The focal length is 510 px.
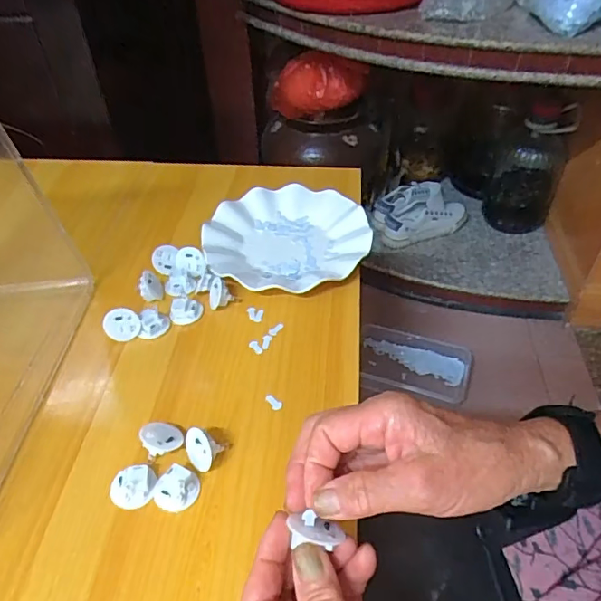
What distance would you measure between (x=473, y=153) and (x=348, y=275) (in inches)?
41.50

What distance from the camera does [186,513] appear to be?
0.367 metres

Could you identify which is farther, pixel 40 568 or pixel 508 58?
pixel 508 58

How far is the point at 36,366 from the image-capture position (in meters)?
0.460

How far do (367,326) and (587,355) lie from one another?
487 millimetres

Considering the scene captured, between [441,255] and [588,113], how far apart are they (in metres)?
0.435

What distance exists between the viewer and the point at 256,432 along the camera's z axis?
41.6cm

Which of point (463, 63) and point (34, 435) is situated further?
point (463, 63)

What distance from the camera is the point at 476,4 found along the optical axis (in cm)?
88.6

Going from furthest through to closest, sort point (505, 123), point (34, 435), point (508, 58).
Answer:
1. point (505, 123)
2. point (508, 58)
3. point (34, 435)

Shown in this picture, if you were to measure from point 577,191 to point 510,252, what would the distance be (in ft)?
0.663

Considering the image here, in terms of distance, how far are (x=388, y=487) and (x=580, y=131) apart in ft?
3.648

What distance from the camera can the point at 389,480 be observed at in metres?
0.265

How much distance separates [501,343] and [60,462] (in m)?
0.996

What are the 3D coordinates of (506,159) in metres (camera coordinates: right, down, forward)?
(0.511, -0.349, 1.262)

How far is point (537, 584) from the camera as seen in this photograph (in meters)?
0.366

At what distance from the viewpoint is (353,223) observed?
0.593 meters

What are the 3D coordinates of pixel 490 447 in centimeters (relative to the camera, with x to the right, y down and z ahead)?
(10.0, 7.8, 26.8)

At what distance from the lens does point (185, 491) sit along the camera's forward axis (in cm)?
37.2

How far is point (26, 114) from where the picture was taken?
0.836 metres

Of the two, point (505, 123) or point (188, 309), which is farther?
point (505, 123)

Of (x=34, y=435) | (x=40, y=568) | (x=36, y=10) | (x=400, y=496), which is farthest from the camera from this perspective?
(x=36, y=10)

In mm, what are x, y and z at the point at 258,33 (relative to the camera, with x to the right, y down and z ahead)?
(-96, -610, 1160)
